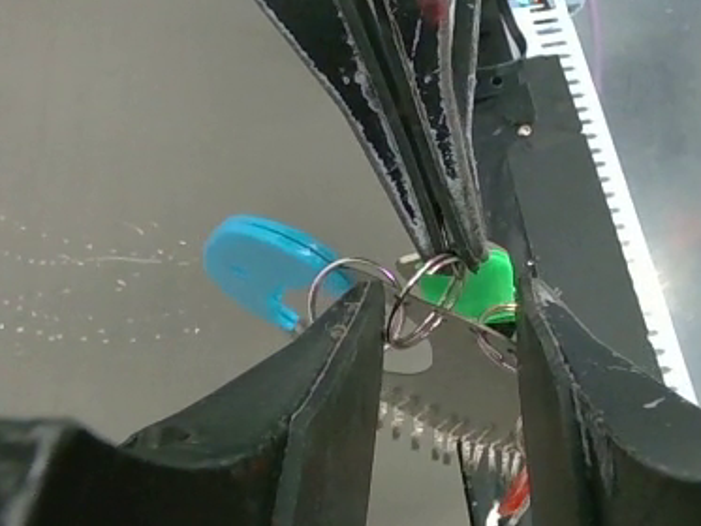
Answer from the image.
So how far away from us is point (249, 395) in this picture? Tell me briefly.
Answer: Close to 0.092 m.
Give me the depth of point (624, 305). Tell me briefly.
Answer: 0.404 m, roughly.
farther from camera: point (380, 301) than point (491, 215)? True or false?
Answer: False.
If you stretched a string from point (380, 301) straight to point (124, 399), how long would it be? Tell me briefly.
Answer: Around 0.324 m, point to point.
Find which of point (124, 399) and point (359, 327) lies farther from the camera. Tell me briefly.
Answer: Point (124, 399) is more distant.
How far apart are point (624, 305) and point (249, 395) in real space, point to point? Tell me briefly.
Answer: 0.354 m
